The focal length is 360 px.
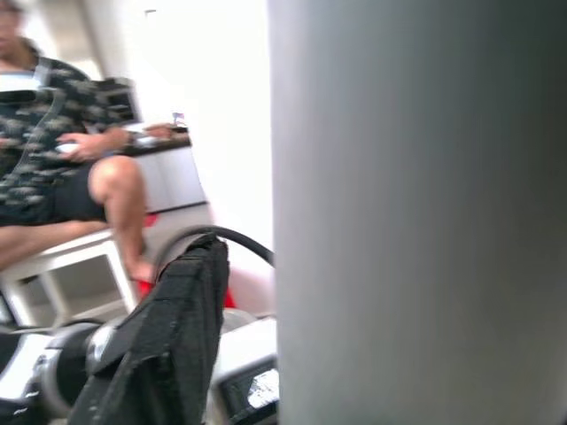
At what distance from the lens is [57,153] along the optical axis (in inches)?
49.40

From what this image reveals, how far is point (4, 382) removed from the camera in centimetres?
24.6

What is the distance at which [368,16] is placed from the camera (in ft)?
0.193

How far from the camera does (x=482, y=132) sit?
40 mm

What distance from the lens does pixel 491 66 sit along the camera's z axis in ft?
0.171

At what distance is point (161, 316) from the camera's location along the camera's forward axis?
6.8cm

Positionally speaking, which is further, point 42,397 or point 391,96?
point 42,397

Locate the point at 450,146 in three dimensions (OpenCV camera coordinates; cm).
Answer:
(1.9, -0.7, 4.1)

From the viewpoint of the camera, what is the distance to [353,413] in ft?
0.190

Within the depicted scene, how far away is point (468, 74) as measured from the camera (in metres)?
0.052

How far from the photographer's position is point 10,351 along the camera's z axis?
0.262 metres

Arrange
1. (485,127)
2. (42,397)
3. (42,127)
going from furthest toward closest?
(42,127) → (42,397) → (485,127)

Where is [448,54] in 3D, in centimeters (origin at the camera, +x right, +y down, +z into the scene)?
(2.5, -2.3, 5.5)

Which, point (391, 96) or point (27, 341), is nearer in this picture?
point (391, 96)

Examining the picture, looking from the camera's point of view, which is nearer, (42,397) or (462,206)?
(462,206)

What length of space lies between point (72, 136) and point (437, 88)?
4.859 ft

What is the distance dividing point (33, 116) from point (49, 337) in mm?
1245

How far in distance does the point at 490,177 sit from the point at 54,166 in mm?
1476

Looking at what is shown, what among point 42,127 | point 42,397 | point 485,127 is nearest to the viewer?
point 485,127

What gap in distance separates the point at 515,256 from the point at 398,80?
1.14 inches

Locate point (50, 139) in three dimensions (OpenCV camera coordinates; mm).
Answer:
(-821, -235, 1244)
